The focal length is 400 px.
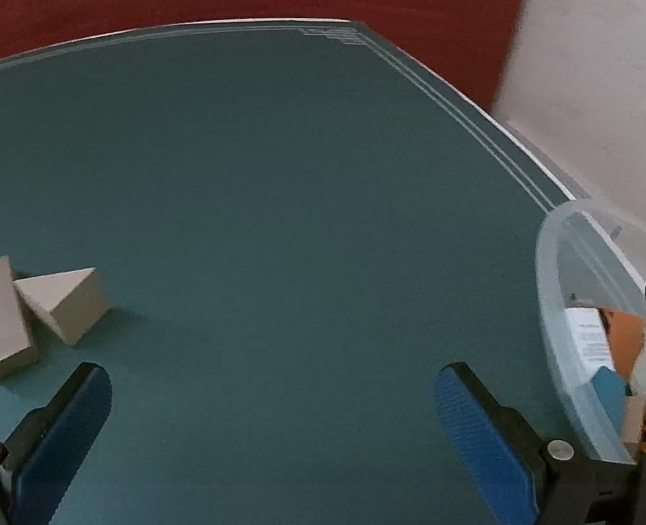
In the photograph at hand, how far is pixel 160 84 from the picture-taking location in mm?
294

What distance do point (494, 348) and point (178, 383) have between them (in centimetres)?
14.1

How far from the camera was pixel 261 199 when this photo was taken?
0.709ft

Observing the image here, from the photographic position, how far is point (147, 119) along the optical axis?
0.839 feet

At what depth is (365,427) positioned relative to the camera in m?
0.143

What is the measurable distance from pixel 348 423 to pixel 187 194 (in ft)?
0.478

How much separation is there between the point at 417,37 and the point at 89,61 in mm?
566

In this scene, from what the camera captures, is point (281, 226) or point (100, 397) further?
point (281, 226)

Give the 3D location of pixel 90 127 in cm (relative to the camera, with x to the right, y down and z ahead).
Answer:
(-16.6, -9.7, 24.1)

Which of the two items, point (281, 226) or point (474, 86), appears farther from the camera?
point (474, 86)

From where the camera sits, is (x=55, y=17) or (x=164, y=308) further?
(x=55, y=17)

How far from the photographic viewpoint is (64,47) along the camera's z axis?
338 millimetres

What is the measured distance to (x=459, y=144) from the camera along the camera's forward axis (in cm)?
29.9

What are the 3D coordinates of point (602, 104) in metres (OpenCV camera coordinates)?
(0.592, -0.311, 0.633)

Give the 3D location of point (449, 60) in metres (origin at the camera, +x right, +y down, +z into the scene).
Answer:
(0.269, -0.403, 0.713)

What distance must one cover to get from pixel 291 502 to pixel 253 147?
206 millimetres

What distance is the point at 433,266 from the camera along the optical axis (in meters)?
0.205

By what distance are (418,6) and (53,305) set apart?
72.0 cm

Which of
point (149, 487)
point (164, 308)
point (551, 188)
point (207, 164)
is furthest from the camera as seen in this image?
point (551, 188)

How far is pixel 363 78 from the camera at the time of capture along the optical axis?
354 millimetres

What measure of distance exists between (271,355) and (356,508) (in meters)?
0.069

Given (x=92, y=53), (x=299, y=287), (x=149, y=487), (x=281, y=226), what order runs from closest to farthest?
(x=149, y=487) → (x=299, y=287) → (x=281, y=226) → (x=92, y=53)

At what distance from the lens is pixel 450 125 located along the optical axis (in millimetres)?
319
